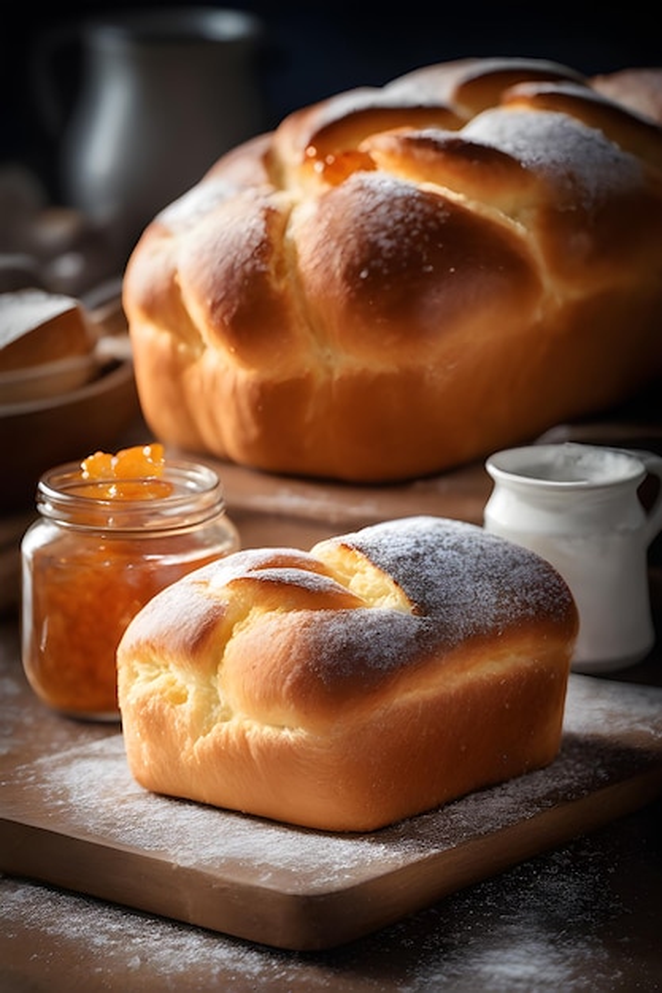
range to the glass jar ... 884 mm
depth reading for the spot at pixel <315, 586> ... 795 mm
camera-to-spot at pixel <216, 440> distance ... 997 mm
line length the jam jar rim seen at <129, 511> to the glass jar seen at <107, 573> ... 23 mm
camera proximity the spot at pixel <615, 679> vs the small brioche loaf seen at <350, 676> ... the small brioche loaf seen at <350, 676>
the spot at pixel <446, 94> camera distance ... 1004 mm
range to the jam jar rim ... 881 mm
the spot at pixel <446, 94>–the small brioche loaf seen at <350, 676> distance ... 315 mm
